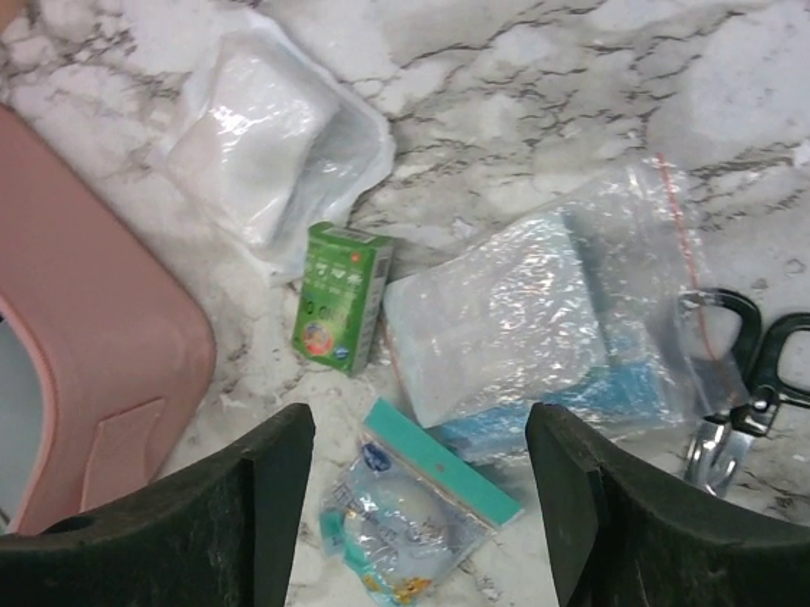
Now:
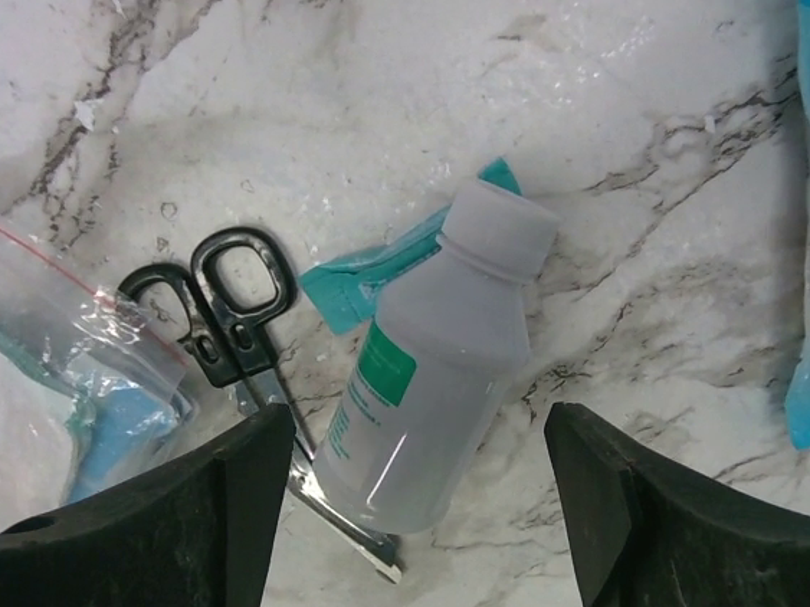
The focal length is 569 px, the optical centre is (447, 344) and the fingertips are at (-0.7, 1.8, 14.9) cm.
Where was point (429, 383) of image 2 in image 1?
out of view
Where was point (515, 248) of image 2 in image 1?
out of view
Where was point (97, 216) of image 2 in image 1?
[728, 226]
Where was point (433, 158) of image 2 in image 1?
out of view
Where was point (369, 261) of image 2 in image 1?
out of view
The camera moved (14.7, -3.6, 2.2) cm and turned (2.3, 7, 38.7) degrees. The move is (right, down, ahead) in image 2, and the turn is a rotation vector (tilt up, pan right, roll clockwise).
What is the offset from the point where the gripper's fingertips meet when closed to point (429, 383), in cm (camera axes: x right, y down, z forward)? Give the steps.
In image 1: out of view, so can't triangulate
Depth ≈ 14.6 cm
Right of the camera = (x - centre x) · depth / focal length = (429 - 447) · 14.6 / 569 = -0.5 cm
Down from the camera = (y - centre y) · depth / focal length = (383 - 344) · 14.6 / 569 = 1.0 cm
From the fingertips = (right, down, depth) - fingertips = (-0.5, 1.0, 14.6) - (-0.7, 1.8, 14.9) = (0.2, -0.8, -0.3) cm
Is that point where the fingertips would close? yes
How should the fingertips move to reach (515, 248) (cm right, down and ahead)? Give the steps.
In image 1: out of view, so can't triangulate
Depth ≈ 14.5 cm
Right of the camera = (x - centre x) · depth / focal length = (515 - 447) · 14.5 / 569 = 1.7 cm
Down from the camera = (y - centre y) · depth / focal length = (248 - 344) · 14.5 / 569 = -2.4 cm
From the fingertips = (right, down, depth) - fingertips = (1.7, -2.4, 14.5) - (-0.7, 1.8, 14.9) = (2.4, -4.2, -0.4) cm
Is that point where the fingertips would close? no
